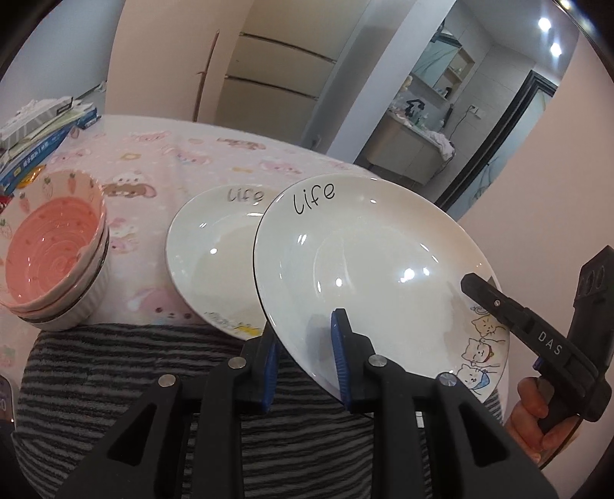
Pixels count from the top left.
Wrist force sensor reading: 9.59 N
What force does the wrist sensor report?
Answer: 9.59 N
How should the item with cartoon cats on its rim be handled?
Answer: Grip the rim firmly but gently.
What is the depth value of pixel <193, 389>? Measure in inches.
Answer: 2.5 in.
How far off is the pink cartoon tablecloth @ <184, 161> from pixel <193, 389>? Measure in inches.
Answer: 13.4 in.
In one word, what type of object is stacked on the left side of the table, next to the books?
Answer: Bowls
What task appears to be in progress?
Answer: A plate is being picked up or put down with a gripper.
